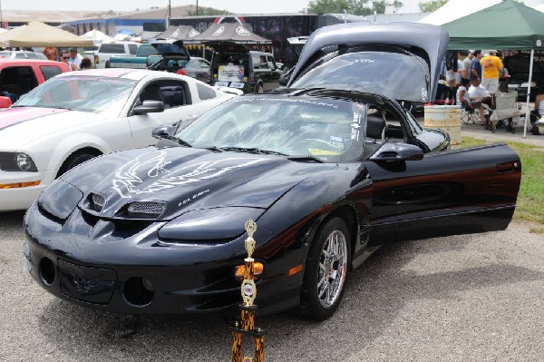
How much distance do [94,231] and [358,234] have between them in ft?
5.73

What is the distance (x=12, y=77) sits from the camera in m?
8.66

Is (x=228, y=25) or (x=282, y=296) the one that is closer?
(x=282, y=296)

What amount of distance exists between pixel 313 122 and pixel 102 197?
5.70 feet

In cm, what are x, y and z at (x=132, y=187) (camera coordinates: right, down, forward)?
(-82, 4, 360)

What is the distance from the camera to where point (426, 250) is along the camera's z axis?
17.6ft

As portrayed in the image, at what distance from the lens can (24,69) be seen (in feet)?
28.7

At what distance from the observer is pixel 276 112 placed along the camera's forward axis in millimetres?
4734

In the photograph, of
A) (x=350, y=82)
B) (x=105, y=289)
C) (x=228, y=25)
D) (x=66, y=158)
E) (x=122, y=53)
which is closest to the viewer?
(x=105, y=289)

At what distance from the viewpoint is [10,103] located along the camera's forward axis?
7691 mm

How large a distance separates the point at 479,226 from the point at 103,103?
4259 mm

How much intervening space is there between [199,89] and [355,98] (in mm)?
3617

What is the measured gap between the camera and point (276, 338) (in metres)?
3.52

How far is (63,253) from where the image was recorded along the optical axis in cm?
324

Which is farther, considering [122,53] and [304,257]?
[122,53]

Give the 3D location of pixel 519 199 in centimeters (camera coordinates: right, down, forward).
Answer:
(303, 22, 748)

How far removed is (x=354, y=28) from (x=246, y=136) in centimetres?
513

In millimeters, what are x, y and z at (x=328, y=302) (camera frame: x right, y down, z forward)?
(355, 760, 3816)

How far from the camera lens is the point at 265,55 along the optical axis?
68.9 feet

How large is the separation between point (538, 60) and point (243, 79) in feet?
36.8

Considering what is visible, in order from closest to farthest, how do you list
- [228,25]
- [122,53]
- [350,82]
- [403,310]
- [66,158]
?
[403,310] < [66,158] < [350,82] < [228,25] < [122,53]

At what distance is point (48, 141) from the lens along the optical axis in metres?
5.74

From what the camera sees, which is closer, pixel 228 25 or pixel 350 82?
pixel 350 82
